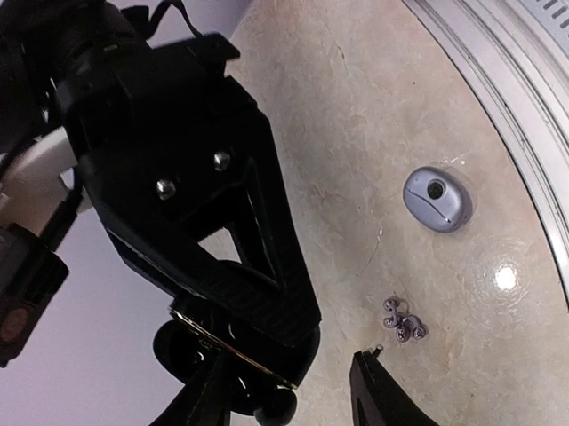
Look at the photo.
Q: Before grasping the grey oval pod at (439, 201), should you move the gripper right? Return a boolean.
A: True
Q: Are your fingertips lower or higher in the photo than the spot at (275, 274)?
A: Lower
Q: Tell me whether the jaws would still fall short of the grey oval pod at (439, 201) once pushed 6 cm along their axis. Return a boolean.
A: True
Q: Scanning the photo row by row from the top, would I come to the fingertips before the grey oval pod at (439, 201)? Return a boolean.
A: False
